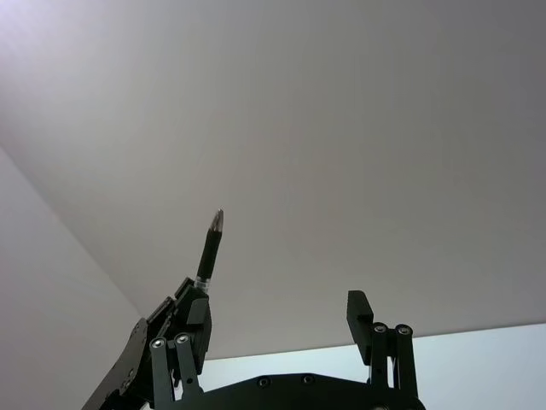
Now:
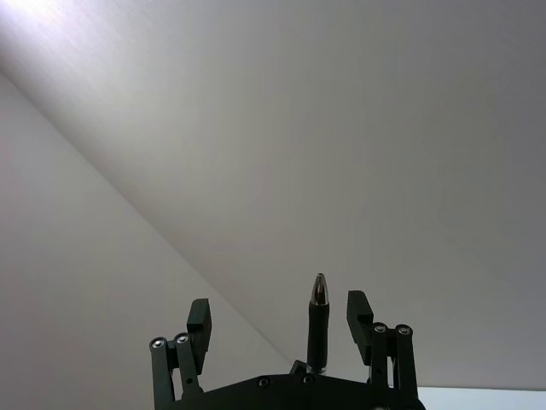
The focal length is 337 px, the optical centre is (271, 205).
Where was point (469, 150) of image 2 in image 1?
[324, 140]
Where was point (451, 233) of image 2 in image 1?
[308, 208]
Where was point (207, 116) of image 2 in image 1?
[118, 77]
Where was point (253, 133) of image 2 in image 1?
[160, 101]
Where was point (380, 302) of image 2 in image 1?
[251, 272]
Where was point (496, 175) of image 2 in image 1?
[339, 162]
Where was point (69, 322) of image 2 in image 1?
out of view
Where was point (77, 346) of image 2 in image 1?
out of view
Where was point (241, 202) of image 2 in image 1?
[138, 167]
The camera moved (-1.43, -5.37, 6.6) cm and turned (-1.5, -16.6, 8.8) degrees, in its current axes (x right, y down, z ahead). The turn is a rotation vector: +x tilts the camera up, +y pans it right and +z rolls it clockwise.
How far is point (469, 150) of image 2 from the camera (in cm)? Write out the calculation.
In image 1: (324, 140)
Lens distortion: small
Without the rotation = (324, 140) rotated by (1.5, 16.6, -8.8) degrees = (419, 108)
Shift in x = 419 - 469 = -50 px
Pixels from centre = 419 - 271 = 148 px
Depth = (focal length * move right - pixels from centre * move ahead) / shift = (337 * (-1.43) - 148 * 6.6) / (-50) = (-481.91 - 976.8) / (-50) = -1458.71 / (-50) = 29.2 cm
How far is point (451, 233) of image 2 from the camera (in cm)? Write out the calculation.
In image 1: (308, 208)
Lens distortion: small
Without the rotation = (308, 208) rotated by (1.5, 16.6, -8.8) degrees = (412, 185)
Shift in y = 185 - 233 = -48 px
Pixels from centre = 185 - 205 = -20 px
Depth = (focal length * move down - pixels from centre * move ahead) / shift = (337 * (-5.37) - (-20) * 6.6) / (-48) = (-1809.69 - (-132)) / (-48) = -1677.69 / (-48) = 35.0 cm
